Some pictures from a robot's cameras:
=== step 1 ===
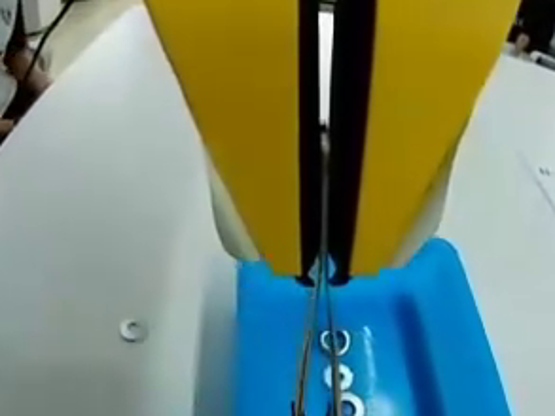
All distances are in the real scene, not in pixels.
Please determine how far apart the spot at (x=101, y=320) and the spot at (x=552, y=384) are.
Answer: Roughly 0.291 m.
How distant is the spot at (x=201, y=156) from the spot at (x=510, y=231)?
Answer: Roughly 0.276 m.
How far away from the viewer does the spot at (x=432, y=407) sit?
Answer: Roughly 0.186 m.
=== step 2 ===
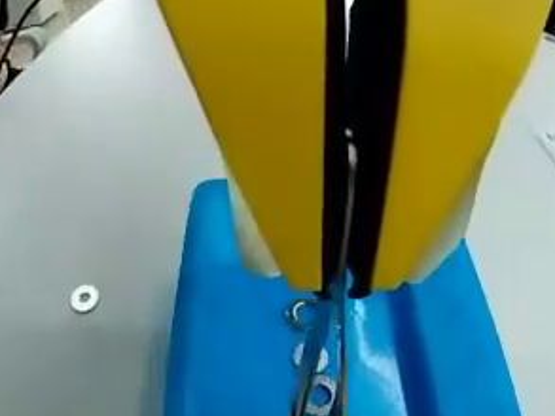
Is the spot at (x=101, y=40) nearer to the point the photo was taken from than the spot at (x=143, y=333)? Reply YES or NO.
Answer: NO.
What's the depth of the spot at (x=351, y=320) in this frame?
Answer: Roughly 0.190 m.
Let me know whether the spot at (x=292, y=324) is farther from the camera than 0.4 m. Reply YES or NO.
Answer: NO.
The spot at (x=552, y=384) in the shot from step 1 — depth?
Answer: Roughly 0.200 m.
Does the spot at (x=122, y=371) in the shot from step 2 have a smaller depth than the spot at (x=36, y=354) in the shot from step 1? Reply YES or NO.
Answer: YES.
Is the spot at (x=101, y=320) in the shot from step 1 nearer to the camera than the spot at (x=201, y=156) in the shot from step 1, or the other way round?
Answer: The spot at (x=101, y=320) in the shot from step 1.
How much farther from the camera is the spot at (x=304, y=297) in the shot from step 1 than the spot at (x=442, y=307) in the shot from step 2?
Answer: 0.068 m.
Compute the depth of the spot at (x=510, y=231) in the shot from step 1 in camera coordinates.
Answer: Roughly 0.308 m.
